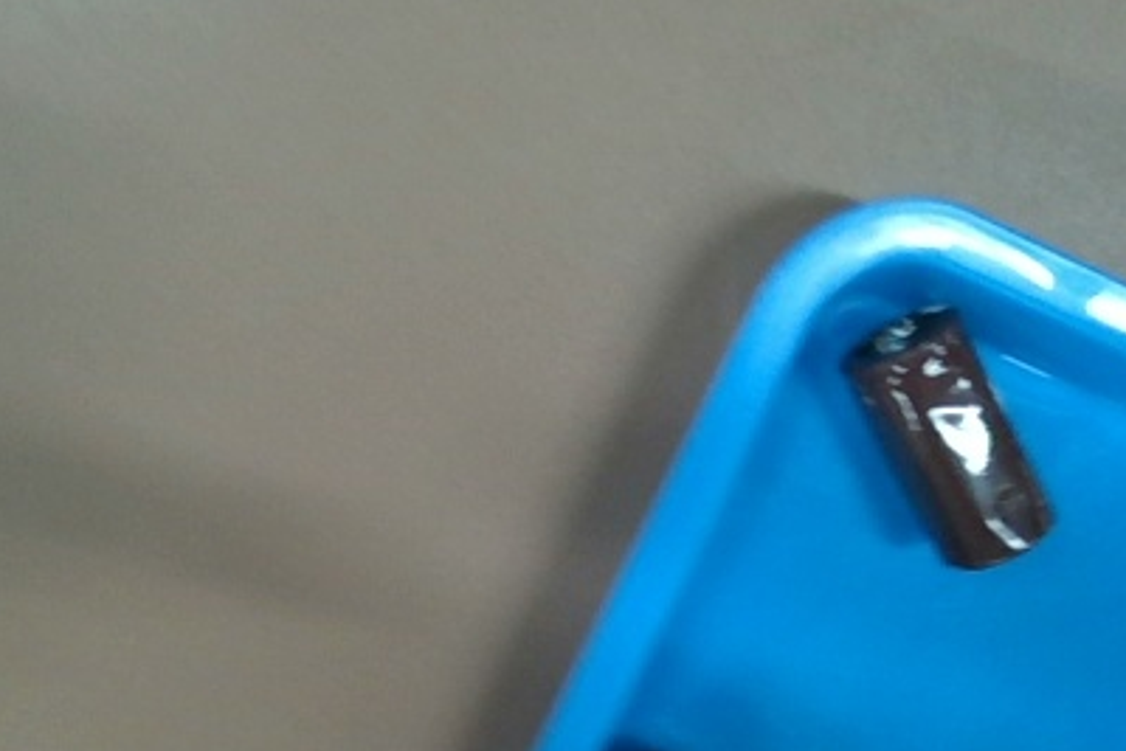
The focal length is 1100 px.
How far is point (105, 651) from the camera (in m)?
0.297
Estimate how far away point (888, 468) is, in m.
0.282
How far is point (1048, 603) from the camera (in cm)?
29.5
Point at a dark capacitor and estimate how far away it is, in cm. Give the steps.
Pixel: (933, 403)
Opposite edges: (892, 322), (1010, 559)
Apparent size = √((1010 − 892)² + (559 − 322)²) = 265 px
True size ≈ 6.5 cm
Distance from the camera = focal length × true size / apparent size = 1100 × 6.5 / 265 = 27.0 cm
